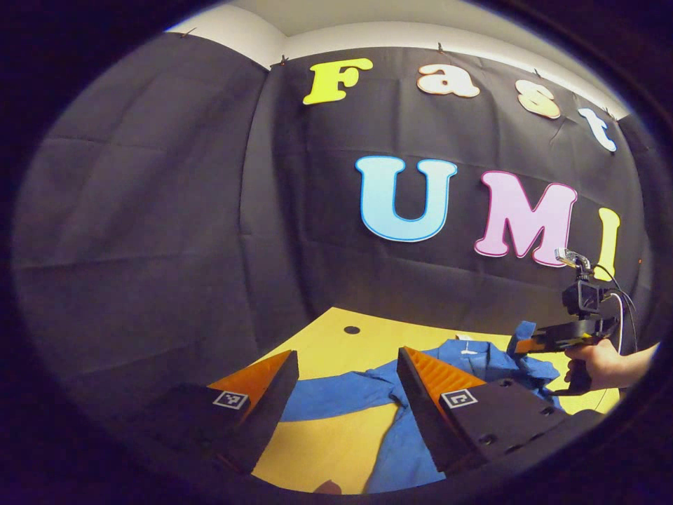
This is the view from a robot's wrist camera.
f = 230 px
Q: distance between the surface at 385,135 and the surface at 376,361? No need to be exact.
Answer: 0.82 meters
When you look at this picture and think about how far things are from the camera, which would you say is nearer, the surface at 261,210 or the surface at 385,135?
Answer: the surface at 385,135
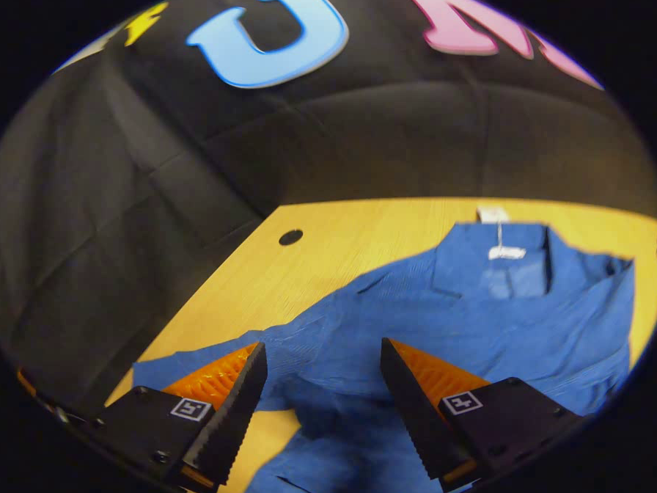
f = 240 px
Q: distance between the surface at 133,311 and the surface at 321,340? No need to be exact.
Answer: 0.99 meters
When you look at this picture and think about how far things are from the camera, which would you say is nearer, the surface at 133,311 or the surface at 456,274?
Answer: the surface at 456,274
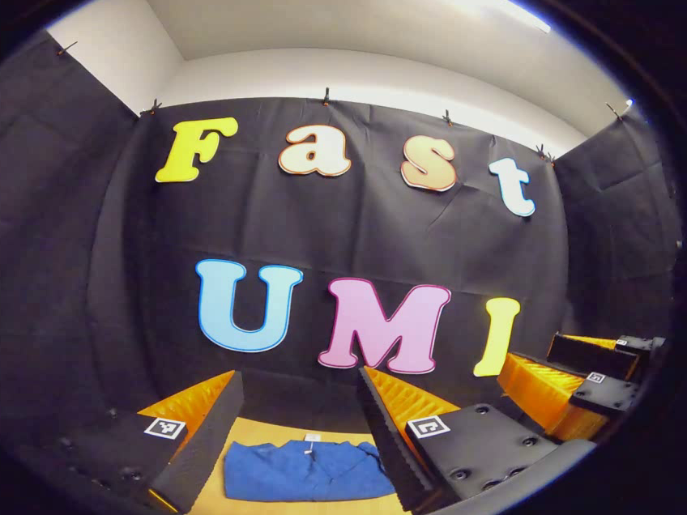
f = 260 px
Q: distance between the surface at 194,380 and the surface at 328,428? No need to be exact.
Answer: 0.50 meters
